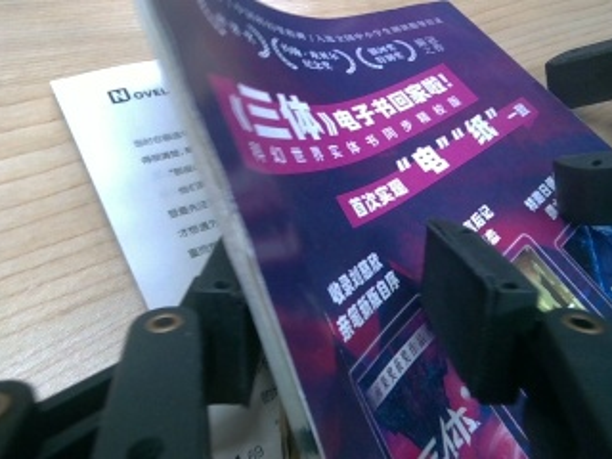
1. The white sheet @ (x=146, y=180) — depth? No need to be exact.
Looks like 5 inches.
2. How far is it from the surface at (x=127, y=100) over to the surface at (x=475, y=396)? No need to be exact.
approx 5 inches
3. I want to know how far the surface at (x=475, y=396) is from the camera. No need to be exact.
Close to 3 inches.
